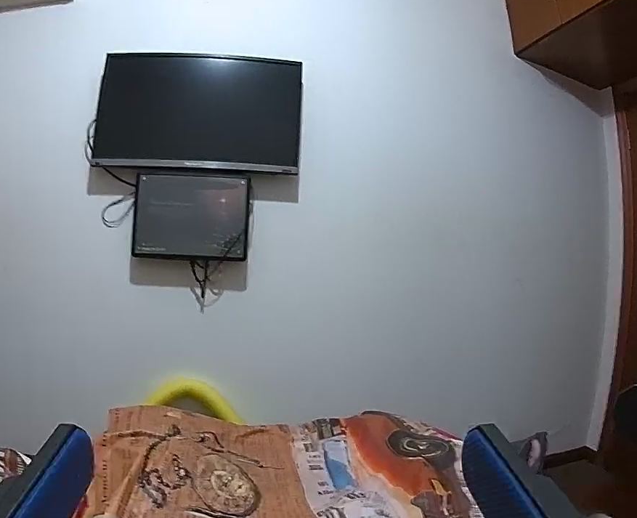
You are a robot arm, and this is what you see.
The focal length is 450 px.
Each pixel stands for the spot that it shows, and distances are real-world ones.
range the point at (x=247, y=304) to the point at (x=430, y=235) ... 0.77 m
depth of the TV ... 1.46 m
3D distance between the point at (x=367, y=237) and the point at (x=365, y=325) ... 0.33 m
